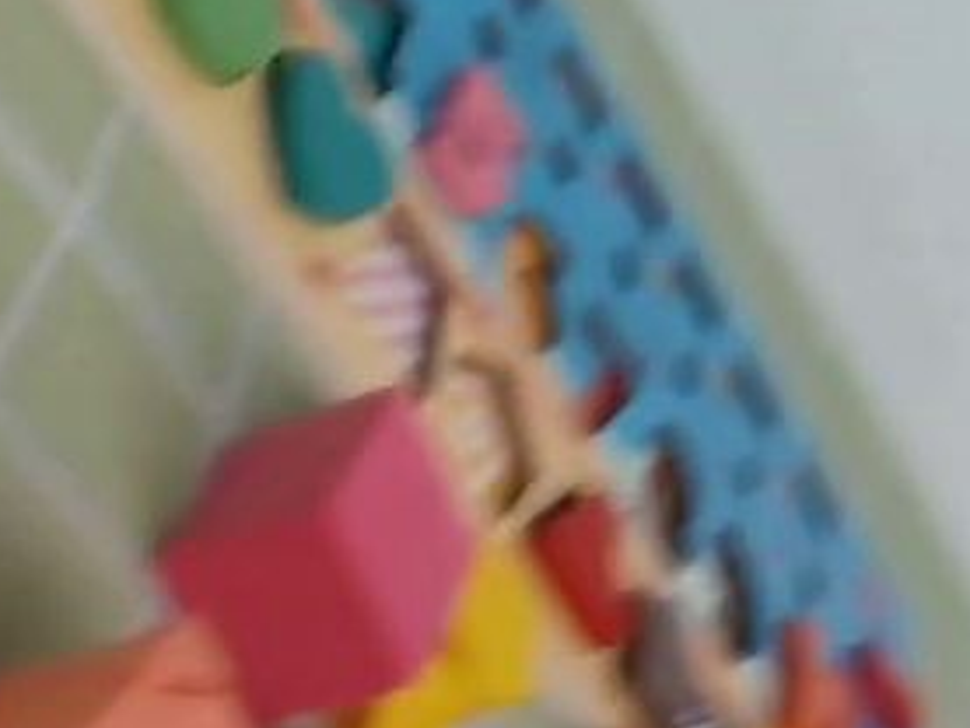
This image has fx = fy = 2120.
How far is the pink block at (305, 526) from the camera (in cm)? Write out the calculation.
True size ~ 5.2 cm
Endpoints: (258, 431), (388, 691)
Size in the image = sqrt((388 - 258)**2 + (691 - 431)**2) = 291 px
Distance from the camera = focal length * true size / size in the image = 2120 * 5.2 / 291 = 37.9 cm
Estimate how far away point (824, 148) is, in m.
0.703
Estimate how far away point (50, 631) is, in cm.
32.2
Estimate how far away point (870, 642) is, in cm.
65.8
